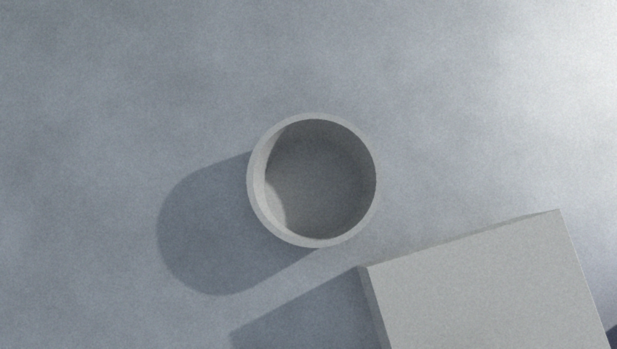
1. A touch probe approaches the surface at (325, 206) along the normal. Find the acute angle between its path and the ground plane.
~90 degrees
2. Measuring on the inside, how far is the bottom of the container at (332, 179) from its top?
~33 millimetres
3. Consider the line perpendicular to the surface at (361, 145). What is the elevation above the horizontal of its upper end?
~6 degrees
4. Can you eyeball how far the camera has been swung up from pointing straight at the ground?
~8 degrees
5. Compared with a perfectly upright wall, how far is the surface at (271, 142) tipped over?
~6 degrees
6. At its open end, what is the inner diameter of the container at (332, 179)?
~67 millimetres
